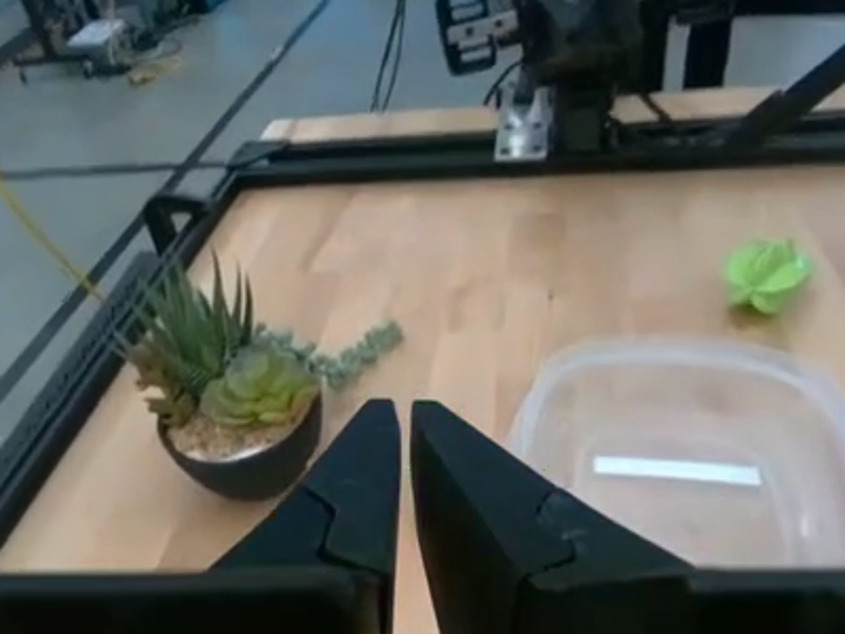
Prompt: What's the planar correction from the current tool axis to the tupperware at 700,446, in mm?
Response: Shift 198 millimetres right and 153 millimetres down.

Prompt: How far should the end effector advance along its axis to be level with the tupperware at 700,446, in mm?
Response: 255 millimetres ahead.

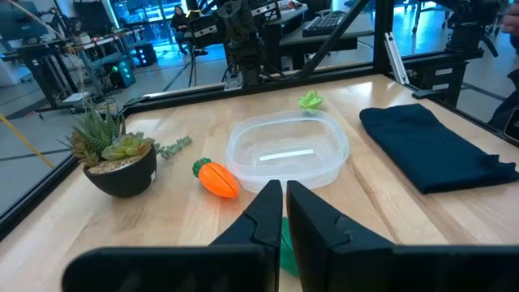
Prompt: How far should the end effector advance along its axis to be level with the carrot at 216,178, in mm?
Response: 222 millimetres ahead.

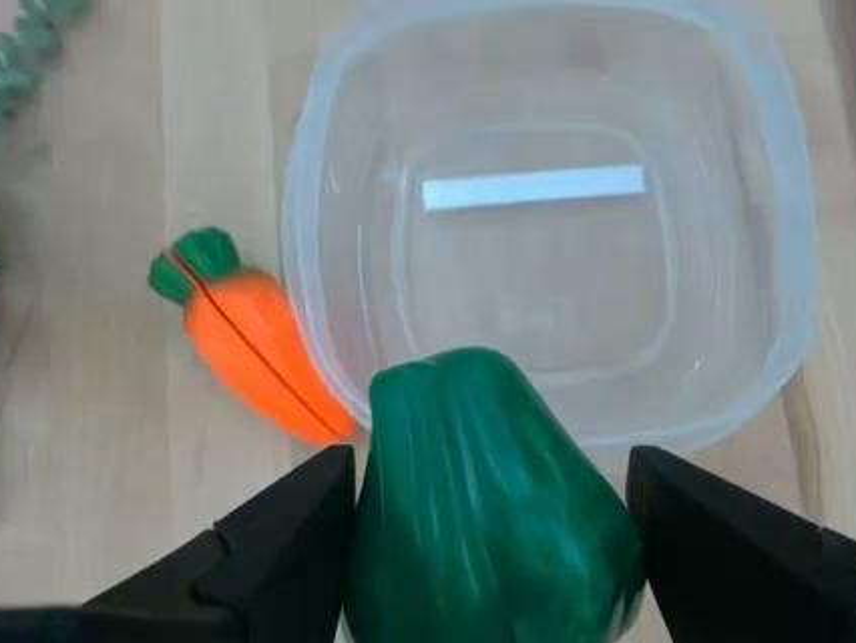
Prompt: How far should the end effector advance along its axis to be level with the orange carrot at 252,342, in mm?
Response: 111 millimetres ahead.

